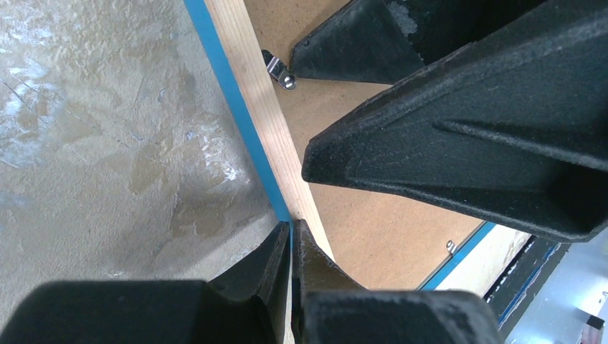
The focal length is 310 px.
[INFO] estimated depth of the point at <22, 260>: 10.9 centimetres
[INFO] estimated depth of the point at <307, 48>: 13.4 centimetres
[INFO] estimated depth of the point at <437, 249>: 25.8 centimetres
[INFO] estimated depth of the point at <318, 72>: 14.0 centimetres
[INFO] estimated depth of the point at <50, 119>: 10.4 centimetres
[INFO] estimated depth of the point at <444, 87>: 6.6 centimetres
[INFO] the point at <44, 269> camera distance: 11.3 centimetres
